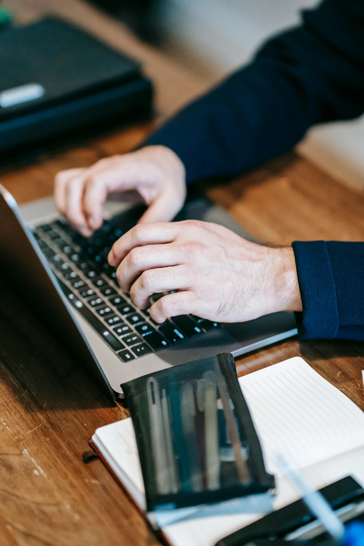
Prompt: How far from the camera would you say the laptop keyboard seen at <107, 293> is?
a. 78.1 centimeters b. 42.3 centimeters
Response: a.

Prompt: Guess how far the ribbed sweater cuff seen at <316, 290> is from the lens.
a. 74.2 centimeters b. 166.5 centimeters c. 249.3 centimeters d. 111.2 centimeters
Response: a.

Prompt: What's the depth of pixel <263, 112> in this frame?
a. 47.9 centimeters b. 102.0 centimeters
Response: b.

